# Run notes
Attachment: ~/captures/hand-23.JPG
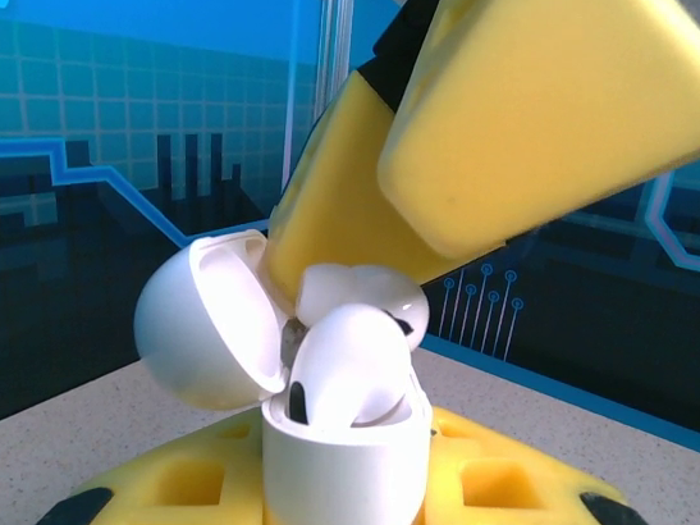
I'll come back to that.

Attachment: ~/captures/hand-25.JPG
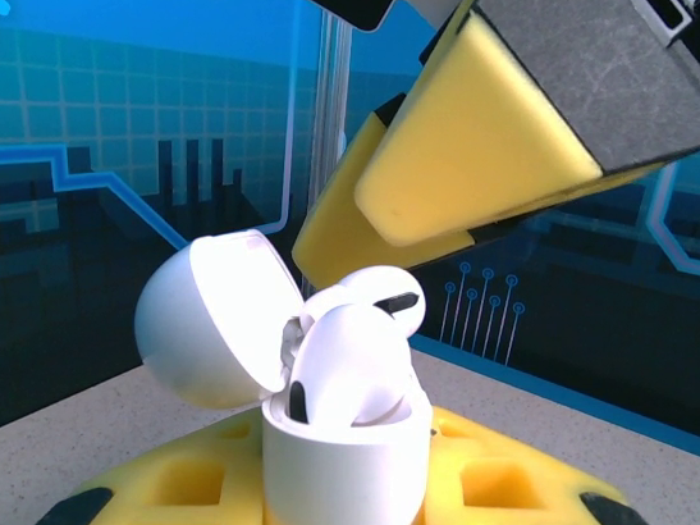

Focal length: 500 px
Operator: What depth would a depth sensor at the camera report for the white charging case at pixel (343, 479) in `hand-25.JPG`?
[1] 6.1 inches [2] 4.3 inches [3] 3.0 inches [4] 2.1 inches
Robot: [4]
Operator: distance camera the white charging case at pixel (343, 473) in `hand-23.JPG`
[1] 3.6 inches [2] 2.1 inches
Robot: [2]
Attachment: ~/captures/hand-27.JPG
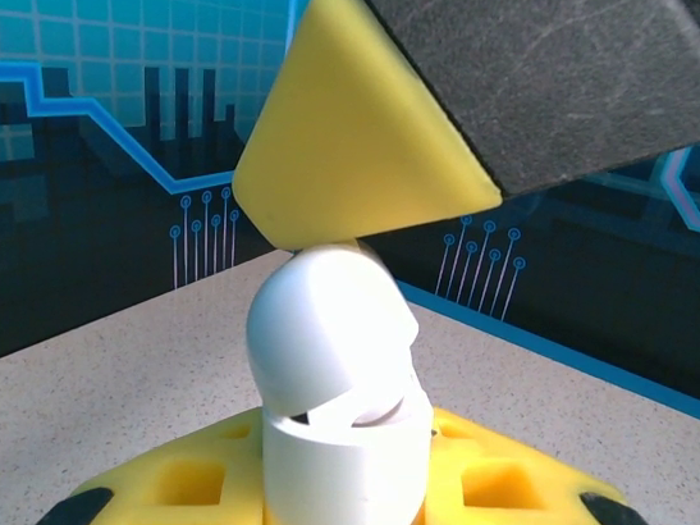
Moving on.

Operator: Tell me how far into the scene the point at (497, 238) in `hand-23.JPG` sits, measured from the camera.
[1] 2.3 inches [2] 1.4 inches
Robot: [1]
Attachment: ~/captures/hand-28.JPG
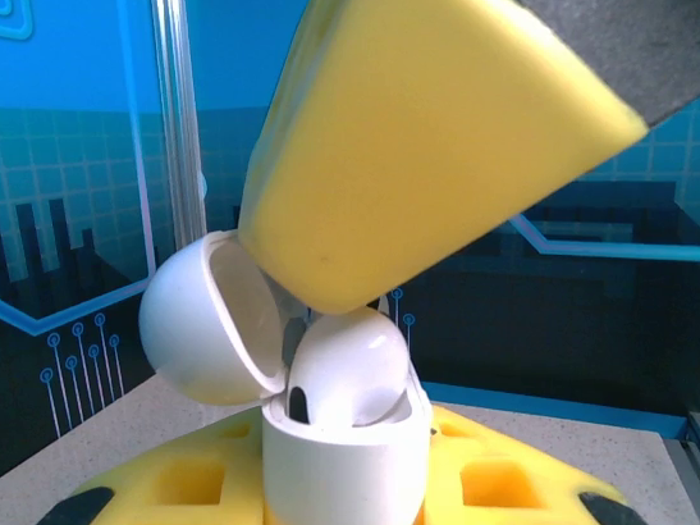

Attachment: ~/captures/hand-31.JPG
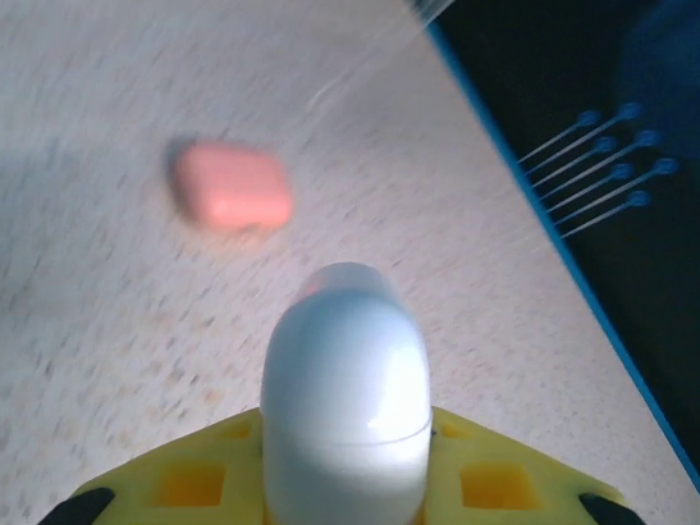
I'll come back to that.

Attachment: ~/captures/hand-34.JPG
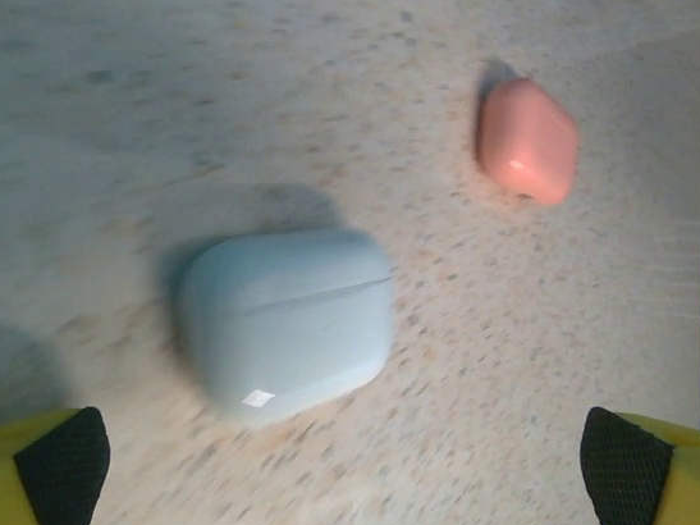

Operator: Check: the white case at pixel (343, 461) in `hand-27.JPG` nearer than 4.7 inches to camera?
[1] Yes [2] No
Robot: [1]
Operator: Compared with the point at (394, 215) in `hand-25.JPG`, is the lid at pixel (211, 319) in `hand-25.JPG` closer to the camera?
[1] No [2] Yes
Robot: [2]
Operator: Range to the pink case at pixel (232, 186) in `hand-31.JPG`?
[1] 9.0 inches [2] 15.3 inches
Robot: [1]
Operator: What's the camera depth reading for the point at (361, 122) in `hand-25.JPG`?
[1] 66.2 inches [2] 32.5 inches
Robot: [2]
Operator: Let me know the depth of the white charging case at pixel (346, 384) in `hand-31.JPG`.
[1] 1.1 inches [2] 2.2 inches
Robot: [2]
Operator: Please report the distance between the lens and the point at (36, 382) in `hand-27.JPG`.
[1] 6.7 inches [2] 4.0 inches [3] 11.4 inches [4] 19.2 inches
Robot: [4]
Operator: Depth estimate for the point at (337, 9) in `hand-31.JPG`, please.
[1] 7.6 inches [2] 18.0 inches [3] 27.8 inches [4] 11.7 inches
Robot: [2]
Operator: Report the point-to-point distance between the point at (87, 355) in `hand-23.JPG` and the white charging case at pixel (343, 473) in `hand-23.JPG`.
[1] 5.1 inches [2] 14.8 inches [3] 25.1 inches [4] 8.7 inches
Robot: [3]
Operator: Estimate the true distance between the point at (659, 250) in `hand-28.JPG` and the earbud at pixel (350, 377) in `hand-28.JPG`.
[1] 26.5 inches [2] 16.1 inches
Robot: [1]
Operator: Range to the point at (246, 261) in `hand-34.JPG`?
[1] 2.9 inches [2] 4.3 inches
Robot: [2]
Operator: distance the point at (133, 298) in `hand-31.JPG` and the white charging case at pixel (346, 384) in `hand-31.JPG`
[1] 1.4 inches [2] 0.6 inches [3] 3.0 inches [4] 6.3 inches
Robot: [4]
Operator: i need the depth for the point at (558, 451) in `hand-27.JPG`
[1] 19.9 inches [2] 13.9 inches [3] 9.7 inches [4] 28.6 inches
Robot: [1]
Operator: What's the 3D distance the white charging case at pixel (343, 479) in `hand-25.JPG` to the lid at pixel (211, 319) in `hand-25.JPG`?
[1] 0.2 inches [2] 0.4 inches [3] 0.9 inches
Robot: [3]
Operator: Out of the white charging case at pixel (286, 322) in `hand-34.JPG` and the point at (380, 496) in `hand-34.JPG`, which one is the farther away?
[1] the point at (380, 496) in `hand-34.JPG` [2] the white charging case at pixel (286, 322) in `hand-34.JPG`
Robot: [1]
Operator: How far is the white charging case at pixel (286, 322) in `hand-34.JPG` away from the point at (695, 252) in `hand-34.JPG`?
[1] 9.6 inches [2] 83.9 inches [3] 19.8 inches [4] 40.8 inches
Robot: [3]
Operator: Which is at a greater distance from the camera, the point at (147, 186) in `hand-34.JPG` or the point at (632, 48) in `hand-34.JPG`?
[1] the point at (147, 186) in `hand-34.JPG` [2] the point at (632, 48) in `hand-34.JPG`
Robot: [2]
